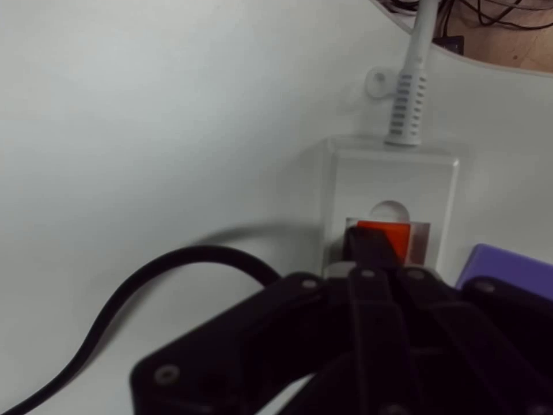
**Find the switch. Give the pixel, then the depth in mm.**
x=397, y=235, 166 mm

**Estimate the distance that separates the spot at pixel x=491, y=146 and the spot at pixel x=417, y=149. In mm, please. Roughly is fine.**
52

